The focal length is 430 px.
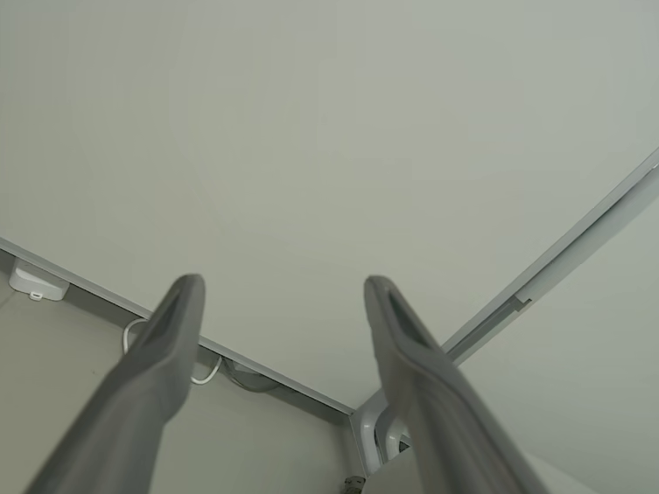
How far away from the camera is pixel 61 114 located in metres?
0.59

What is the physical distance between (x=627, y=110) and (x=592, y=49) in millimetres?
125

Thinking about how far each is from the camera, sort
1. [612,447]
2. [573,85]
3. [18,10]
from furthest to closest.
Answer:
1. [612,447]
2. [573,85]
3. [18,10]

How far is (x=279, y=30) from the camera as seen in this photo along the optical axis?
58.3 centimetres

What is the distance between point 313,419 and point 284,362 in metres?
0.19

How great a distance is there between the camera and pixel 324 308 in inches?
31.98

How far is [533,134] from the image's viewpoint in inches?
27.53

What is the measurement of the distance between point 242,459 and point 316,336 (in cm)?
26.2

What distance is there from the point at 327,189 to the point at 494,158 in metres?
0.27

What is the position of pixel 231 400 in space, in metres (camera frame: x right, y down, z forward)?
(-0.196, 0.310, 0.840)

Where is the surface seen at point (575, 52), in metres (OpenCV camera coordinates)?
(0.360, -0.285, 0.647)

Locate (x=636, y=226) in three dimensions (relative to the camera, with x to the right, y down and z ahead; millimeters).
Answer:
(558, -38, 803)

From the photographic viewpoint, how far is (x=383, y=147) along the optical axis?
2.228 ft

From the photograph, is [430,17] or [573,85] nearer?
[430,17]

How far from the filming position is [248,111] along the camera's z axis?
627 mm

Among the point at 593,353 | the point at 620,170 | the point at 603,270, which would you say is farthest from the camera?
the point at 593,353

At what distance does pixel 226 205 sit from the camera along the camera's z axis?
691 mm

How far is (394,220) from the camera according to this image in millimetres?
742

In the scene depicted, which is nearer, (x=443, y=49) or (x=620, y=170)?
(x=443, y=49)

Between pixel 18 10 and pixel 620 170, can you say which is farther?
pixel 620 170

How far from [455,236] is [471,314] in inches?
7.36

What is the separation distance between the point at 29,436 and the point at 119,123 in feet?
1.50

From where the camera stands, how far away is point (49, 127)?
0.60 metres
